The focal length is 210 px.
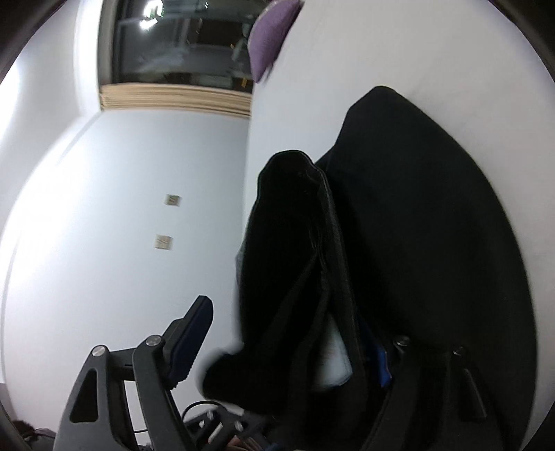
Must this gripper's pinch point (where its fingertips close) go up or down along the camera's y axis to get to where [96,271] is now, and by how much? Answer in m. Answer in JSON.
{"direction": "down", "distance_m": 0.185}

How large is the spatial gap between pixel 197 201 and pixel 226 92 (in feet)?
4.203

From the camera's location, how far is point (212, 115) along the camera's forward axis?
6.421 ft

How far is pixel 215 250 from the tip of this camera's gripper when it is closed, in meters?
1.371

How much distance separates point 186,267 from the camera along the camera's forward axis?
132.0 centimetres

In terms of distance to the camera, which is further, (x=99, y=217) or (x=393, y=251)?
(x=99, y=217)

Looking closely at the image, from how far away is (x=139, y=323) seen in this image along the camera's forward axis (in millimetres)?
1071

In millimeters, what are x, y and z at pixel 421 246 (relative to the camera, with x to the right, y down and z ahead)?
(75, 4, 94)

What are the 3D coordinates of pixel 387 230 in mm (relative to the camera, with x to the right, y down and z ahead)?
(63, -5, 111)

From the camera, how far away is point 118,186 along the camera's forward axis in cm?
132.0

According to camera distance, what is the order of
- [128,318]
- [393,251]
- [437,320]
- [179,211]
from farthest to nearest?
1. [179,211]
2. [128,318]
3. [393,251]
4. [437,320]

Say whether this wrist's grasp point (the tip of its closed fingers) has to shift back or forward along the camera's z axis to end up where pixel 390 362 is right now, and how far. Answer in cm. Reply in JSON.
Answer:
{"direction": "back", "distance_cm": 6.8}

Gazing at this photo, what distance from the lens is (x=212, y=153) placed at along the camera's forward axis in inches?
68.75

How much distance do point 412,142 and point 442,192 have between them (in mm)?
37

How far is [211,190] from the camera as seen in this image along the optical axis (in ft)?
5.234

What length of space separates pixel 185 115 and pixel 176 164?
2.470 feet

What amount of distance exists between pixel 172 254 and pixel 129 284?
1.227 feet

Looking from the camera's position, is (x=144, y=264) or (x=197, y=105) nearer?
(x=144, y=264)

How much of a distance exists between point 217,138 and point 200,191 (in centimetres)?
66.5

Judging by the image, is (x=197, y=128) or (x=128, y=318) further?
(x=197, y=128)

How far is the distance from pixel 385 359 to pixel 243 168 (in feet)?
6.158

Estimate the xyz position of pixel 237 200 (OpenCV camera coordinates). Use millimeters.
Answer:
(-323, -308, 1642)

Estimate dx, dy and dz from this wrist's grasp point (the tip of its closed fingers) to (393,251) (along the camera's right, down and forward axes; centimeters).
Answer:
(6.3, -3.0, -2.2)

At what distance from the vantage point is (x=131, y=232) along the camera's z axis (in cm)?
125.6

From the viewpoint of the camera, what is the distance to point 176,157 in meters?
1.603

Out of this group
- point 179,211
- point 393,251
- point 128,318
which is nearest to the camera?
point 393,251

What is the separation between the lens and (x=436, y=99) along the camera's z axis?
0.306 ft
